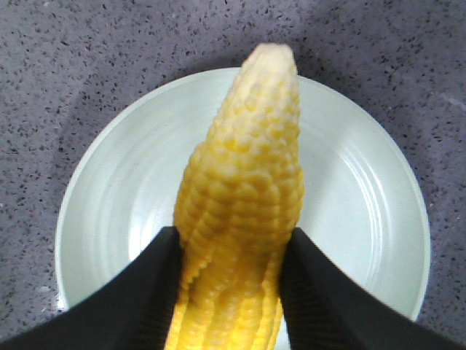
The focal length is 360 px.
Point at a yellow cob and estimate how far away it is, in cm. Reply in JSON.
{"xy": [238, 205], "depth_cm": 9.8}
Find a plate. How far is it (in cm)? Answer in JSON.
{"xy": [362, 214], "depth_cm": 20.8}
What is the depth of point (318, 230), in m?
0.209
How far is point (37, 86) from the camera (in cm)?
20.5
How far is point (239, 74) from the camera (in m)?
0.107
